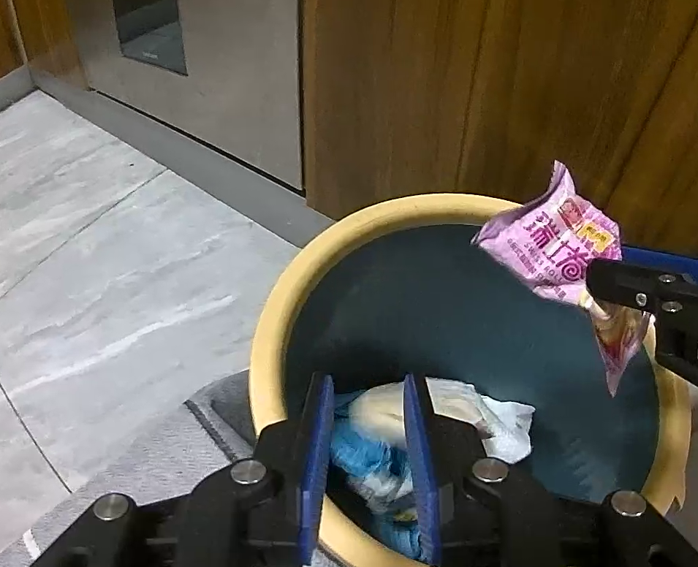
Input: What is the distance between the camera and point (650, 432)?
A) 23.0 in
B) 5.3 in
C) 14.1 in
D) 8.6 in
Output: D
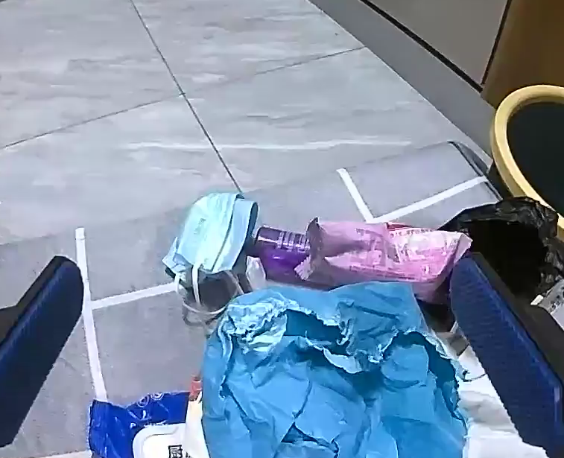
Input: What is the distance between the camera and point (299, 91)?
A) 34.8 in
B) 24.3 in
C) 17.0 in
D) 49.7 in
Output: A
